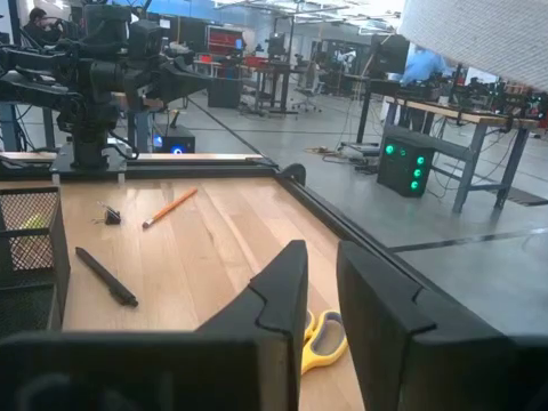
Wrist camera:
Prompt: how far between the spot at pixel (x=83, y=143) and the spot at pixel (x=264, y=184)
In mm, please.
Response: 346

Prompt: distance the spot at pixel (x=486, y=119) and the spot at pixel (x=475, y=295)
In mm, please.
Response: 1483

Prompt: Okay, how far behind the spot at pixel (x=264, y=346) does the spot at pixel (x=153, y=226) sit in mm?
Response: 518

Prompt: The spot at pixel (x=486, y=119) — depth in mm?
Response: 2807

